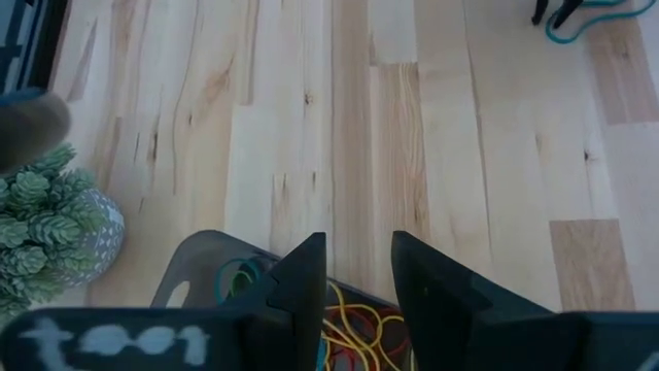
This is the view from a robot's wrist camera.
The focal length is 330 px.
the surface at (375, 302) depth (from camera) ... 25cm
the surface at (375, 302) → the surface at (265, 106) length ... 20cm
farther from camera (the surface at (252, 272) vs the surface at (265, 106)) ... the surface at (265, 106)
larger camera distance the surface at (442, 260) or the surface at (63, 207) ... the surface at (63, 207)
